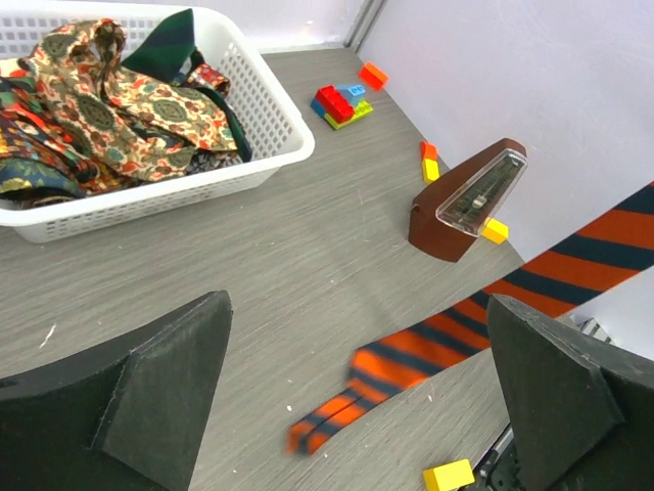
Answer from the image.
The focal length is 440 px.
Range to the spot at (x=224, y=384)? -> About 467 mm
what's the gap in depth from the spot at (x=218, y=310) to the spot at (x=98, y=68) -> About 375 mm
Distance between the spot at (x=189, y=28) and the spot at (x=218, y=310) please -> About 518 mm
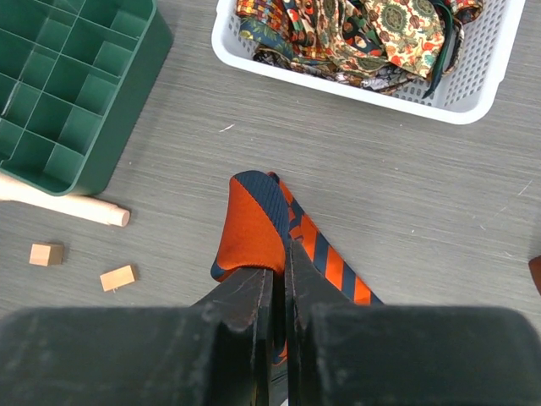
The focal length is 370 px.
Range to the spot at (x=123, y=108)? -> About 526 mm
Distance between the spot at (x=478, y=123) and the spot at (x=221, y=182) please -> About 381 mm
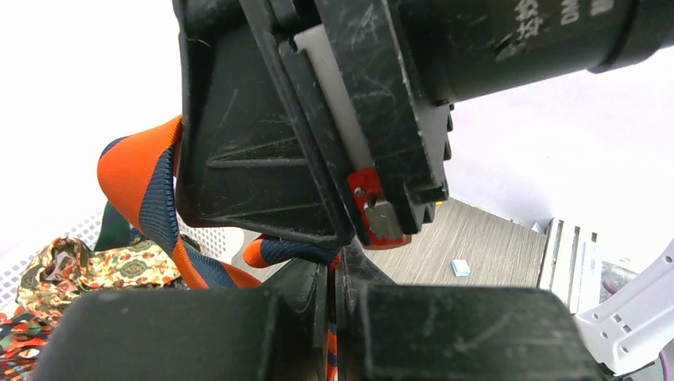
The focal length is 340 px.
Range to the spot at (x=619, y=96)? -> About 503 mm
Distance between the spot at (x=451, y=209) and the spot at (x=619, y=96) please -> About 326 mm
